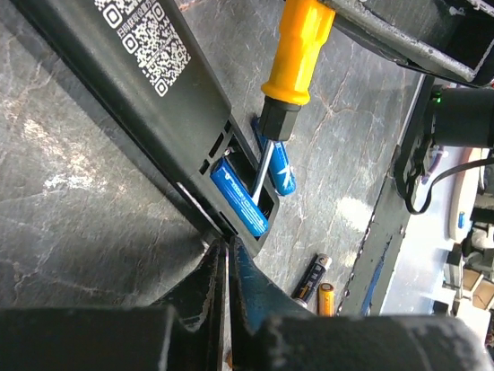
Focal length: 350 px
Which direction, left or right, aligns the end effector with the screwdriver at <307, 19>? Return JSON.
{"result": "right"}
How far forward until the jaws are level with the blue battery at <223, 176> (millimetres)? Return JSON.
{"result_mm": 11}
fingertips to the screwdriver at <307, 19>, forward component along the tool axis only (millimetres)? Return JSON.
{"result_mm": 37}
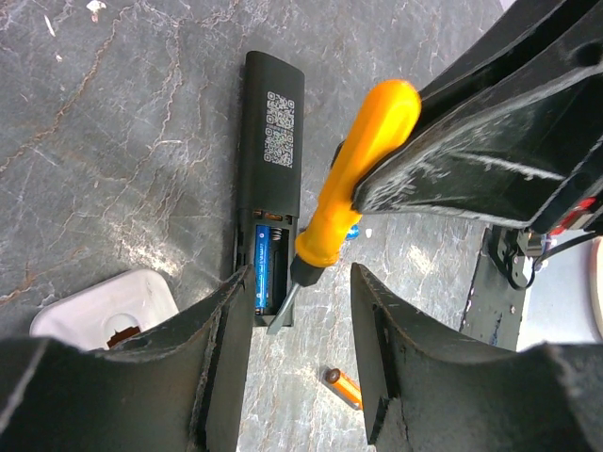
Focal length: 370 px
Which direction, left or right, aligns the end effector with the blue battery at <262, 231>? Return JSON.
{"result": "left"}
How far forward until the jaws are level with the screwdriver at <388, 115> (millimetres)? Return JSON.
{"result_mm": 15}
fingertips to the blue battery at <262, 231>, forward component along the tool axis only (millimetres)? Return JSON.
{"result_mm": 42}
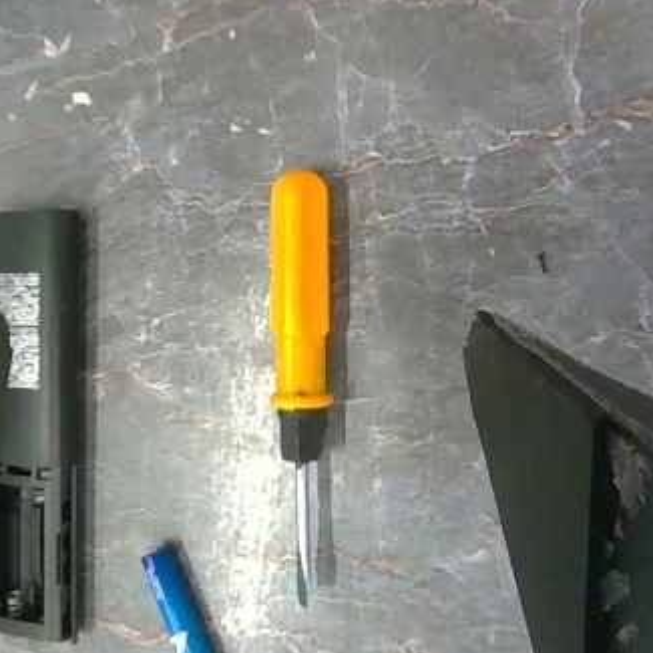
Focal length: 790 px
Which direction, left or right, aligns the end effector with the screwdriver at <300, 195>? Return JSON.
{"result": "right"}
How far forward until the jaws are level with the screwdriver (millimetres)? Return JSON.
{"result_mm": 81}
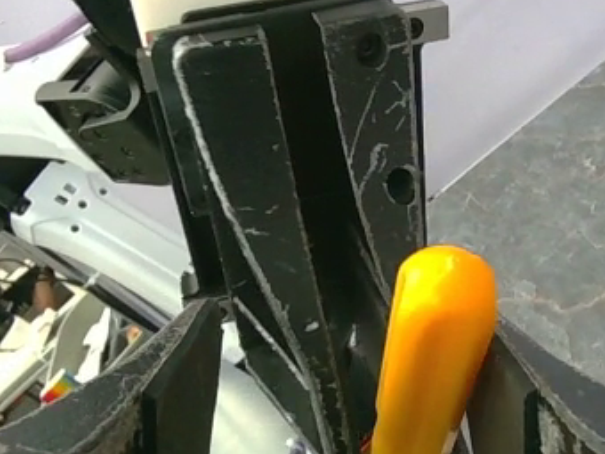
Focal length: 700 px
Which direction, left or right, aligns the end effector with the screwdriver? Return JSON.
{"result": "right"}
